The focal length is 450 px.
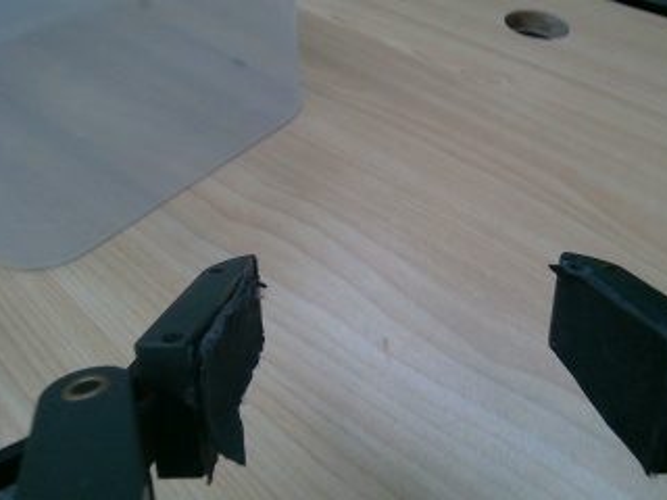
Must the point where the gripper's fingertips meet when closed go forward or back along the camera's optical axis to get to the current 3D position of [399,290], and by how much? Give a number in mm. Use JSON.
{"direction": "forward", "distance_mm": 76}

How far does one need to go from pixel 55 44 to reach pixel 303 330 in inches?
5.08

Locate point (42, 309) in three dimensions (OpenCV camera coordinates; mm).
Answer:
(-113, 23, 186)

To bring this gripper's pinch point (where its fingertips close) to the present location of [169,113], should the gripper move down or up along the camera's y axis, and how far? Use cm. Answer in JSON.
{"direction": "up", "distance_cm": 6.5}

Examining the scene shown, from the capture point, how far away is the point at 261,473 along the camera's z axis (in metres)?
0.15

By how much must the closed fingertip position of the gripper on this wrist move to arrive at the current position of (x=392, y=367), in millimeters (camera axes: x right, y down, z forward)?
(5, 37, 55)

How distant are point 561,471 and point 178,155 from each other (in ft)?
0.66

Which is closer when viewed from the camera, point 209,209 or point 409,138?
point 209,209

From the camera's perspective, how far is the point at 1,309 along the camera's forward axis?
18.6 centimetres

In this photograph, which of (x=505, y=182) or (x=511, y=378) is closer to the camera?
(x=511, y=378)

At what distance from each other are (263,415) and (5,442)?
82 millimetres

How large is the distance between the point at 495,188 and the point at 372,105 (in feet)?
0.30

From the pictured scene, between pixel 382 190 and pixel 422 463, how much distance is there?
127 millimetres

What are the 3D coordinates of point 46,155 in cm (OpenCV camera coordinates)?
(-10.4, -3.5, 17.3)

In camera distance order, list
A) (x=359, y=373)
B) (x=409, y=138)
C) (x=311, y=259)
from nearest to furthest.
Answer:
1. (x=359, y=373)
2. (x=311, y=259)
3. (x=409, y=138)

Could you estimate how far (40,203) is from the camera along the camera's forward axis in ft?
0.60

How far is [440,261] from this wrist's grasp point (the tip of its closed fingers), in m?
0.09

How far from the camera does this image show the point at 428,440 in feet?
0.49

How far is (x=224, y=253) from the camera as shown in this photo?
20.1 cm

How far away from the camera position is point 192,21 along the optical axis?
18.6 cm

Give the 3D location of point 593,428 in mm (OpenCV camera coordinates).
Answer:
(90, 62, 150)

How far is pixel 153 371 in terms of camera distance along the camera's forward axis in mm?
68

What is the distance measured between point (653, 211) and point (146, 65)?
23.9 cm

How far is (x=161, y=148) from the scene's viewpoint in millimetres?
206

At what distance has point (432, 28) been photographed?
33.2 cm

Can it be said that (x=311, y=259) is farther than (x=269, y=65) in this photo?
No

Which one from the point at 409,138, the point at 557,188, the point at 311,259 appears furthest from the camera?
the point at 409,138
